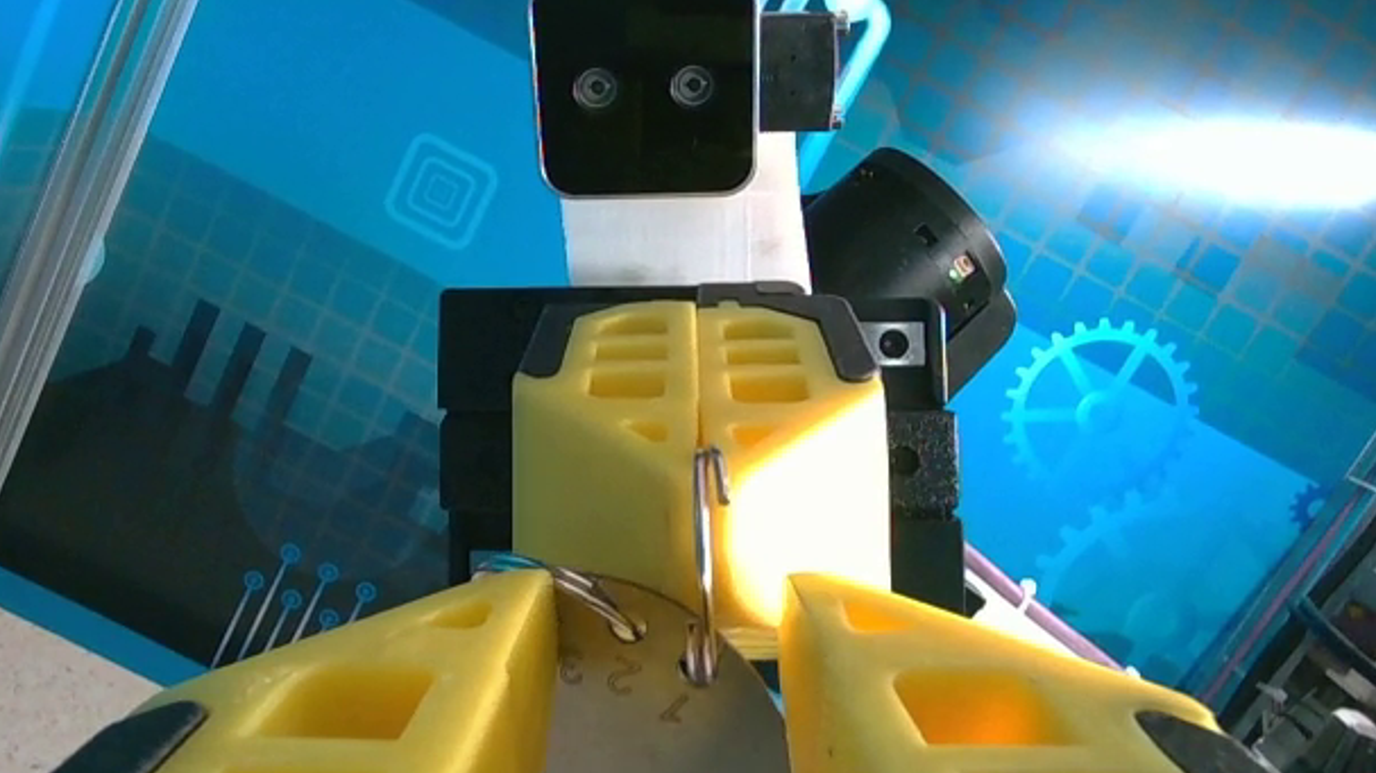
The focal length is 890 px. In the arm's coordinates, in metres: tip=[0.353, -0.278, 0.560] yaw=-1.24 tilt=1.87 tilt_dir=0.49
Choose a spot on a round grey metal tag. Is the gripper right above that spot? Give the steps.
Round grey metal tag: at (642, 715)
Going straight down, the gripper lands at: (666, 617)
Error right in the picture ~ 0.003 m
Error up in the picture ~ -0.002 m
Picture right, in the arm's axes = (cos(yaw), sin(yaw)) = (cos(-1.24), sin(-1.24)) = (0.325, -0.946)
Picture up, in the arm's axes = (-sin(yaw), cos(yaw)) = (0.946, 0.325)
Move = error right * picture right + error up * picture up = 0.003 * (0.325, -0.946) + (-0.002) * (0.946, 0.325) = (-0.001, -0.003) m
New position = tip + move = (0.353, -0.278) + (-0.001, -0.003) = (0.352, -0.281) m
Length of the move = sqrt((-0.001)**2 + (-0.003)**2) = 0.003 m
Lined up (within 0.02 m)? 0.003 < 0.02, so yes
